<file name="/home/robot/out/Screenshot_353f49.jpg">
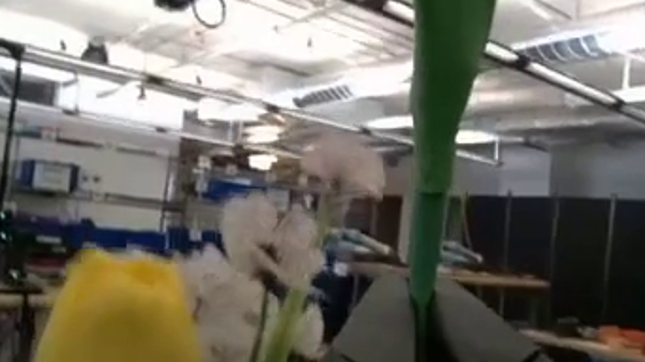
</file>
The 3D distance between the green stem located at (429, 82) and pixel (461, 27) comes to 0.01 m.
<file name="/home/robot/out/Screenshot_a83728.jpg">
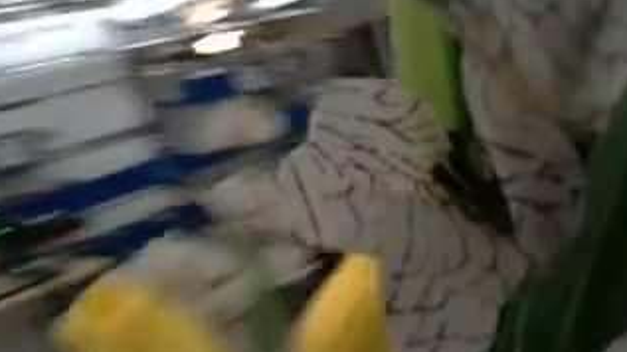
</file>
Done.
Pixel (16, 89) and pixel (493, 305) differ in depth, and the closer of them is pixel (493, 305).
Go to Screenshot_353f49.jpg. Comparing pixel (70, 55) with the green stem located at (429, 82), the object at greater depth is pixel (70, 55).
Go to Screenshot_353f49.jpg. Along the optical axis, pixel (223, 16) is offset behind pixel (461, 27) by 4.80 m.
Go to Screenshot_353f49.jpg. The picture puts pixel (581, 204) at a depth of 4.89 m.
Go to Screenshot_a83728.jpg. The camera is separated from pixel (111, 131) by 4.61 m.
